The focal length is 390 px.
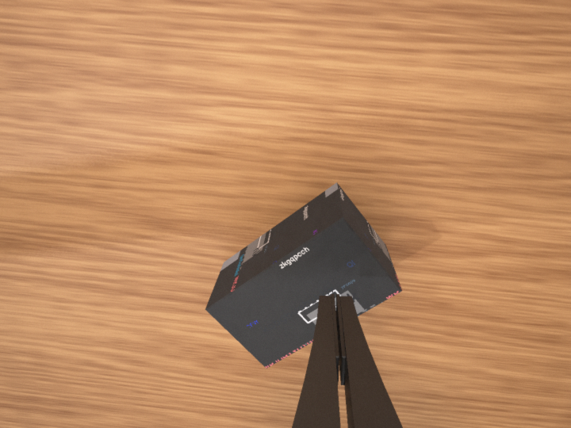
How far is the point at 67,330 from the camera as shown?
1.009 feet

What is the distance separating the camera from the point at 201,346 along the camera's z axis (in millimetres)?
306

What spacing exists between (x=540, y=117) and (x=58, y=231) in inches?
12.30

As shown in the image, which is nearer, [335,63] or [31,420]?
[335,63]

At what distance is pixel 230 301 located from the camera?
22.0 centimetres

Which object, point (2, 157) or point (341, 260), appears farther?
point (2, 157)

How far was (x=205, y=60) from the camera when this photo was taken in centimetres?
22.0

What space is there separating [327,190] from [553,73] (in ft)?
0.451

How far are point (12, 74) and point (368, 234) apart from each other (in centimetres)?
22.8

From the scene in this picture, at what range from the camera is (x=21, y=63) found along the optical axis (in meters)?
0.227

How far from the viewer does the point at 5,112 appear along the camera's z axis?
240 mm

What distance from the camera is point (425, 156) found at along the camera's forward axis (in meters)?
0.235

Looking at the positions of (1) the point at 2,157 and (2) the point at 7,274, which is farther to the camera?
(2) the point at 7,274

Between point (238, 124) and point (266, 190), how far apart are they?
4.5 cm

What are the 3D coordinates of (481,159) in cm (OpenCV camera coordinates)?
(11.7, -3.2, 23.4)

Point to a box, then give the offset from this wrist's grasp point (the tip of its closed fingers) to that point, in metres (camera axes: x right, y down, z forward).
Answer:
[299,272], offset (-0.015, -0.011, 0.030)

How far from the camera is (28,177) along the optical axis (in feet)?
0.841

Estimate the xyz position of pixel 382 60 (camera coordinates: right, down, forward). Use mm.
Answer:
(53, -84, 215)
